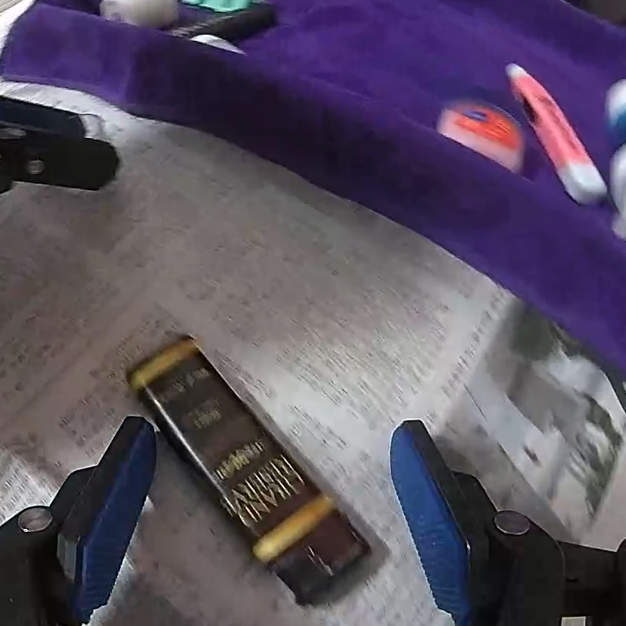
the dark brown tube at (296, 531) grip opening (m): 0.02
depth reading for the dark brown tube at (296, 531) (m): 0.10
